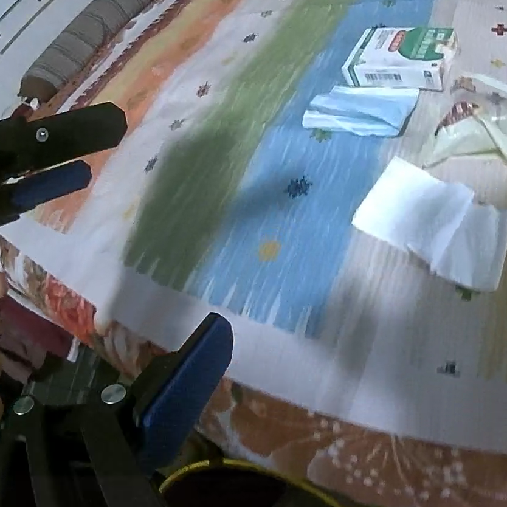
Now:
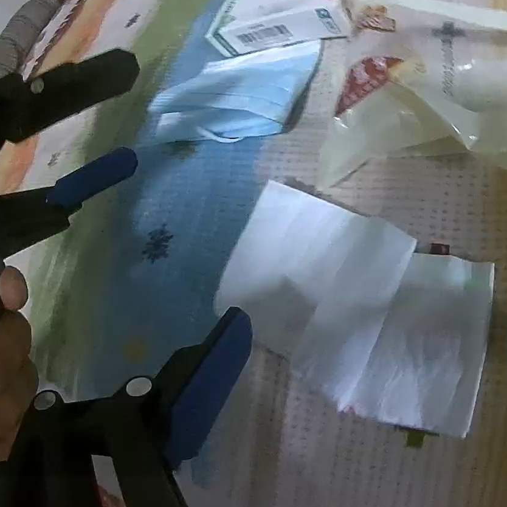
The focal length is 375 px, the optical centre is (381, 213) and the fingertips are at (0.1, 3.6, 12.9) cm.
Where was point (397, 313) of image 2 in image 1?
[462, 227]
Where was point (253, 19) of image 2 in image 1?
[379, 66]
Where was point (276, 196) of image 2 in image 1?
[399, 166]
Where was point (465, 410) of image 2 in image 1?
[495, 278]
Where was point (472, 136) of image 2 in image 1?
out of view
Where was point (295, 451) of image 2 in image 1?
[393, 303]
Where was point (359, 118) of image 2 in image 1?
[453, 132]
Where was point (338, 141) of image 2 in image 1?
[436, 143]
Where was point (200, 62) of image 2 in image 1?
[329, 84]
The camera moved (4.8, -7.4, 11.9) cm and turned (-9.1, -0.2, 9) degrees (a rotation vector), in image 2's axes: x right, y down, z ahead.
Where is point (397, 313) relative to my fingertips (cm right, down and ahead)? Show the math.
Match in image 1: (462, 227)
Lens distortion: small
With the camera's turn undone = (462, 227) rotated by (9.1, 0.2, -9) degrees = (461, 154)
Shift in y = 154 − 313 = -159 px
Pixels from centre = 154 − 213 = -59 px
Depth = (focal length × move down − pixels from centre × move ahead) / shift = (375 × (-7.4) − (-59) × 11.9) / (-159) = (-2775 − (-702.1)) / (-159) = -2072.9 / (-159) = 13.0 cm
Right of the camera = (x − centre x) × depth / focal length = (397 − 381) × 13.0 / 375 = 0.6 cm
Down from the camera = (y − centre y) × depth / focal length = (313 − 213) × 13.0 / 375 = 3.5 cm
From the fingertips = (right, down, depth) − fingertips = (0.6, 3.5, 13.0) − (0.1, 3.6, 12.9) = (0.5, -0.1, 0.1) cm
Between the fingers? yes
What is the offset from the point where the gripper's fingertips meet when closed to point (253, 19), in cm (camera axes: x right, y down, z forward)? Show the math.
Match in image 1: (379, 66)
Lens distortion: too large to triangulate
Depth by eye ≈ 18.5 cm
Right of the camera ≈ -7.4 cm
Down from the camera ≈ -11.2 cm
From the fingertips = (right, down, depth) − fingertips = (-7.4, -11.2, 18.5) − (0.1, 3.6, 12.9) = (-7.5, -14.8, 5.6) cm
Between the fingers? no
